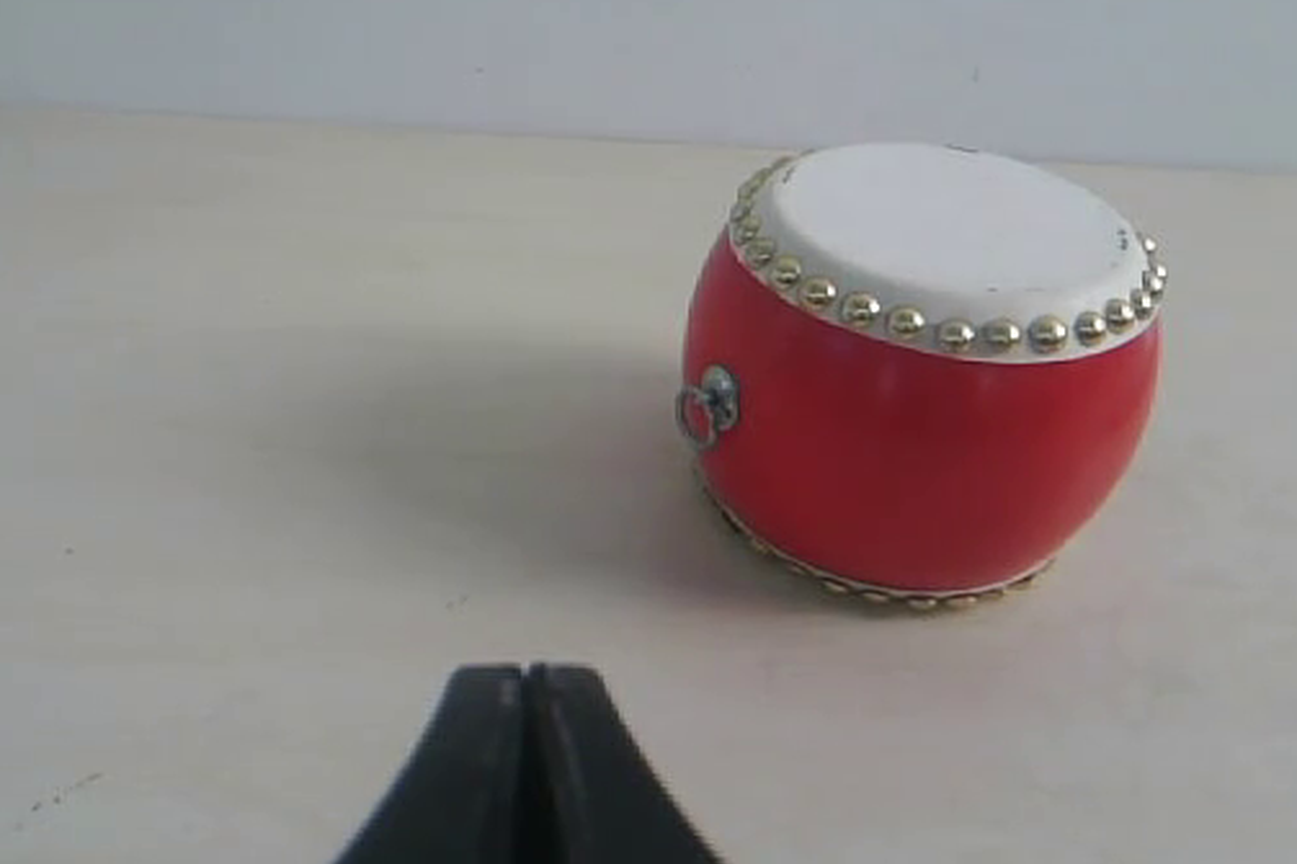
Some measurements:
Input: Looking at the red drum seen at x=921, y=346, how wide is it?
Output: My estimate is 0.131 m.
